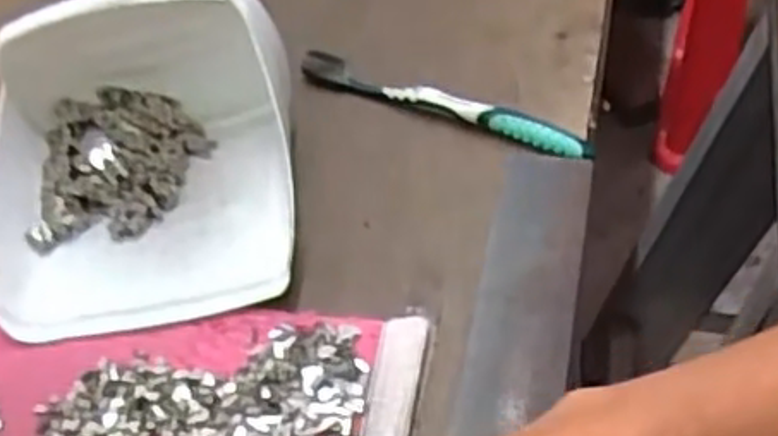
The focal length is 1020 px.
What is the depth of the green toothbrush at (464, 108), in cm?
57.8
